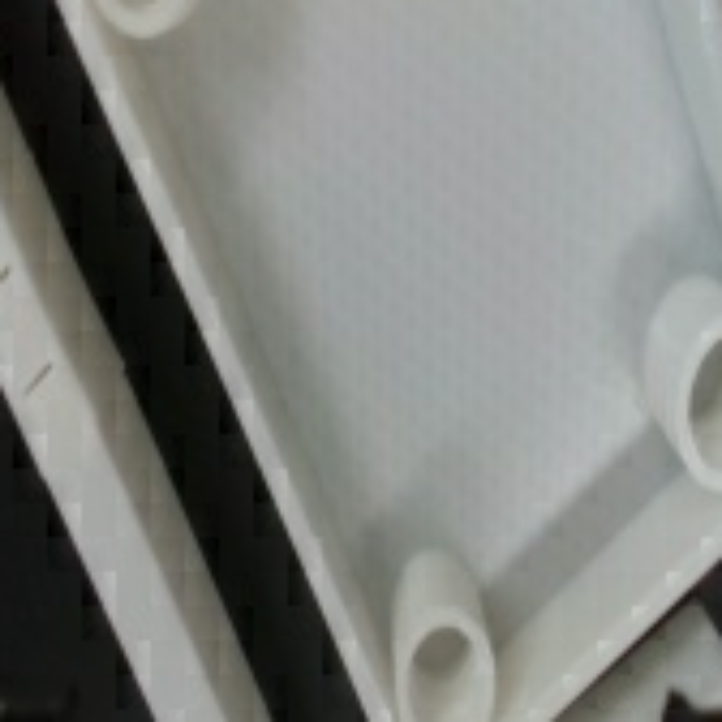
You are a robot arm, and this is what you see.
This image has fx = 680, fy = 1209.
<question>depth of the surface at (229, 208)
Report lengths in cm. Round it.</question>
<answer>Depth: 22 cm.</answer>
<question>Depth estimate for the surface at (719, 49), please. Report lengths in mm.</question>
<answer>The surface at (719, 49) sits about 193 mm away.</answer>
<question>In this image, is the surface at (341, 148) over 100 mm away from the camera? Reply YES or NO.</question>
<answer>YES.</answer>
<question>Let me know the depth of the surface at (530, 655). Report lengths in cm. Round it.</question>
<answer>Roughly 24 cm.</answer>
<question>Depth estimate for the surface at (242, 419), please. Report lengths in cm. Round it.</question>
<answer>Estimated at 21 cm.</answer>
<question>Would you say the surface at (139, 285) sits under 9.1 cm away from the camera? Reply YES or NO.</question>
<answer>NO.</answer>
